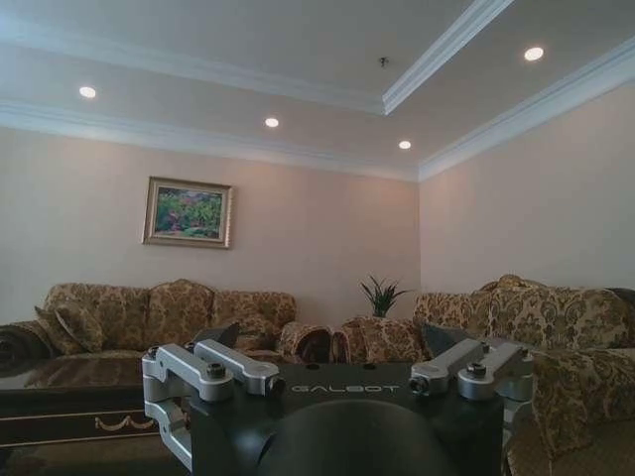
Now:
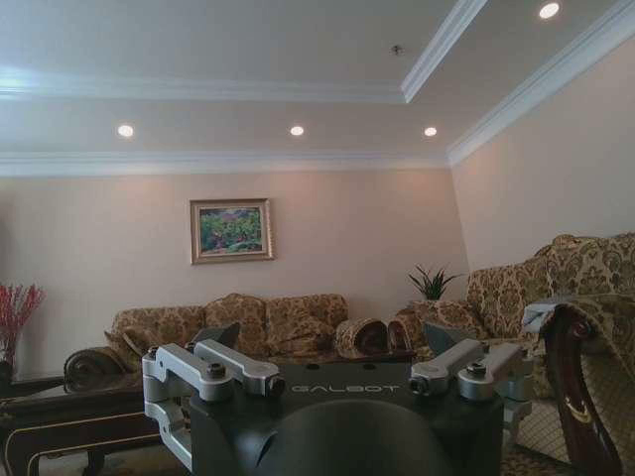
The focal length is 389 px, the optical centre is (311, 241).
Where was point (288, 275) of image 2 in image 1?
[241, 267]
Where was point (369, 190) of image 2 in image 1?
[336, 193]
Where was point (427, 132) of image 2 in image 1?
[401, 145]
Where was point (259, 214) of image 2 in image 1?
[221, 201]
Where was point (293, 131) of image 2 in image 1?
[268, 122]
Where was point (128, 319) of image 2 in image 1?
[64, 294]
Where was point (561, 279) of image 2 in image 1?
[500, 319]
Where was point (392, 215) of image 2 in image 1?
[354, 222]
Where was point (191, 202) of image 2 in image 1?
[151, 178]
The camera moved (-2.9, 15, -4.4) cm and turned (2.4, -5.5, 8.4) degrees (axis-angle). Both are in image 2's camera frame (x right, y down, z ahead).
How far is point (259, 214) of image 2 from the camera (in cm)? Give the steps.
Match in image 1: (221, 201)
Lens distortion: small
Corrected for the turn = (221, 201) rotated by (-2.4, 5.5, -8.4) degrees = (256, 229)
Shift in y = 229 - 214 = 15 px
Pixels from centre = 229 - 241 = -12 px
Depth = (focal length × move down - pixels from centre × move ahead) / shift = (389 × 15 - (-12) × (-4.4)) / 15 = (5835 - 52.8) / 15 = 5782.2 / 15 = 385.5 cm
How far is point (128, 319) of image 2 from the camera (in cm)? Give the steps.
Match in image 1: (64, 294)
Lens distortion: small
Corrected for the turn = (64, 294) rotated by (-2.4, 5.5, -8.4) degrees = (123, 339)
Shift in y = 339 - 319 = 20 px
Pixels from centre = 339 - 241 = 98 px
Depth = (focal length × move down - pixels from centre × move ahead) / shift = (389 × 15 - 98 × (-4.4)) / 20 = (5835 - (-431.2)) / 20 = 6266.2 / 20 = 313.3 cm
